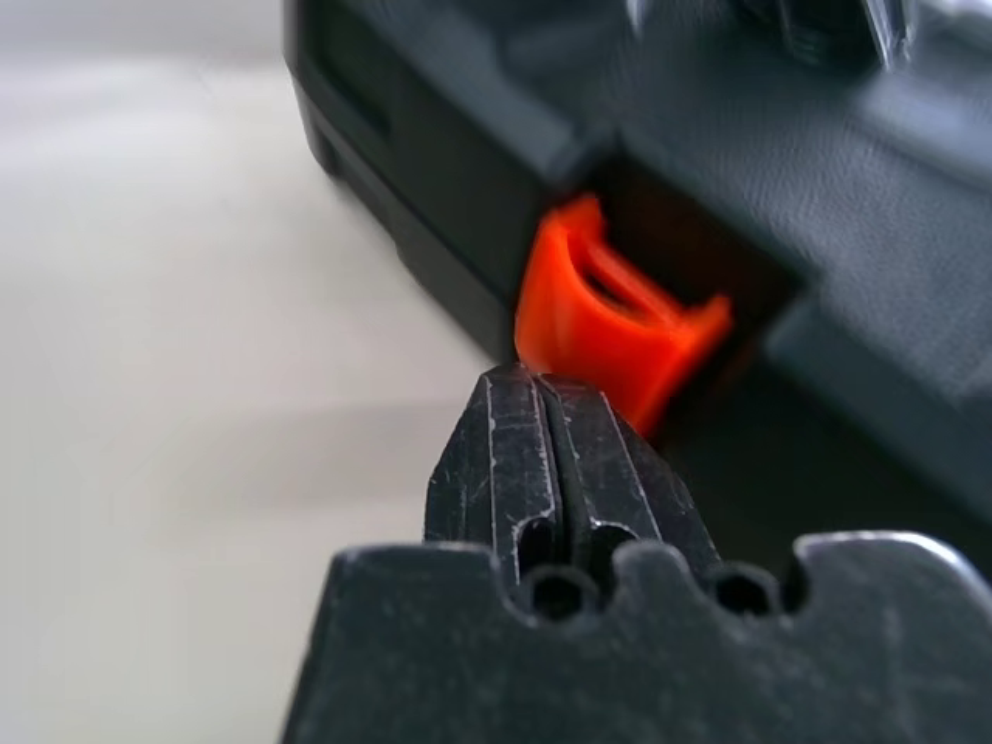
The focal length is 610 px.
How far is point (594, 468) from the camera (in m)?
0.068
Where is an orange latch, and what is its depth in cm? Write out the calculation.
Pixel: (613, 318)
Edges: (530, 257), (690, 380)
Apparent span = √((690 − 530)² + (380 − 257)²) = 202 px
Real span ≈ 3.0 cm
Depth = focal length × real span ÷ apparent span = 610 × 3.0 ÷ 202 = 9.1 cm
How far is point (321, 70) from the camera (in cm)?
13.2
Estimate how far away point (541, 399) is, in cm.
8.3
